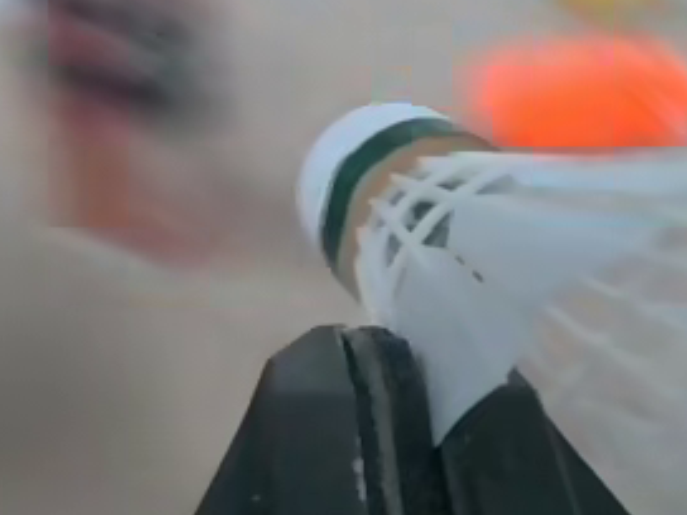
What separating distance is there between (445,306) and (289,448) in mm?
22

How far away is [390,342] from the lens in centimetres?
8.1

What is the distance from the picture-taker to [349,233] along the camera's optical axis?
0.11m

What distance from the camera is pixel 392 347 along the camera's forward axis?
80mm

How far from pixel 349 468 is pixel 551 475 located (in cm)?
1.4

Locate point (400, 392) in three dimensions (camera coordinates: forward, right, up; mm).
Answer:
(74, 4, -10)

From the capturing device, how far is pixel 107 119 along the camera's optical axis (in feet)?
1.12

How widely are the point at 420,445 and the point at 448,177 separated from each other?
0.135ft

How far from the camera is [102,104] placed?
0.34 m

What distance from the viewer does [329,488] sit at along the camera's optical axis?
2.57 inches

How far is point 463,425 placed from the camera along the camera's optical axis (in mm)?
70

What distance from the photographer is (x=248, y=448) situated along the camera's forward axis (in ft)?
0.23

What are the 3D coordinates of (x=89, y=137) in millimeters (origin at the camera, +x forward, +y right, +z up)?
(341, -88, 41)

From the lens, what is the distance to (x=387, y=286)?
94mm

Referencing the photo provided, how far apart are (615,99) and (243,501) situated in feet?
1.19

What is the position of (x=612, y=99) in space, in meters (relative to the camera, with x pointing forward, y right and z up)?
(0.401, 0.106, 0.062)
